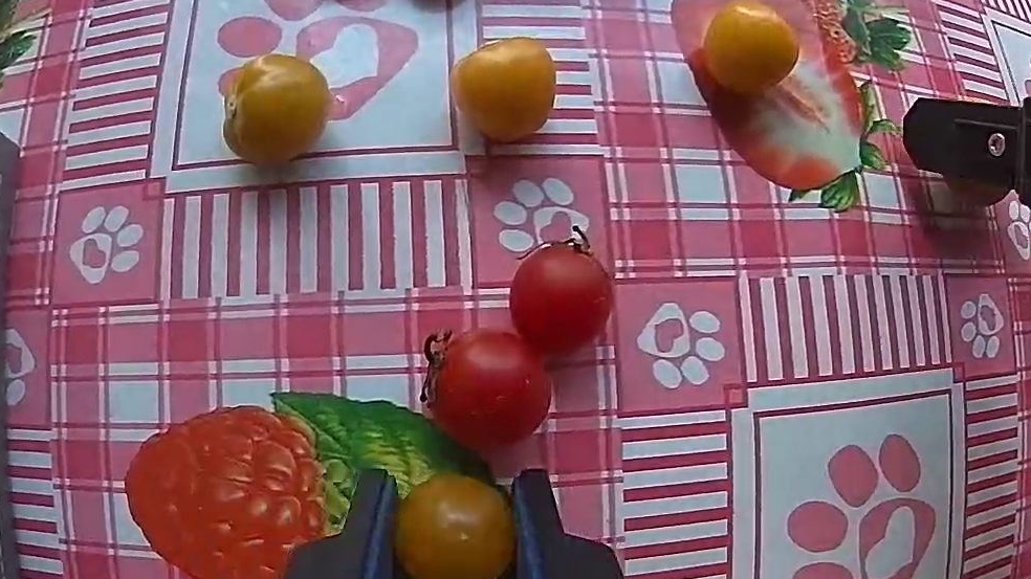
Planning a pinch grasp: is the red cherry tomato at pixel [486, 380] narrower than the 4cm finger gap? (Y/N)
Y
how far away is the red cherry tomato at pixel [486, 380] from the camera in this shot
11.4cm
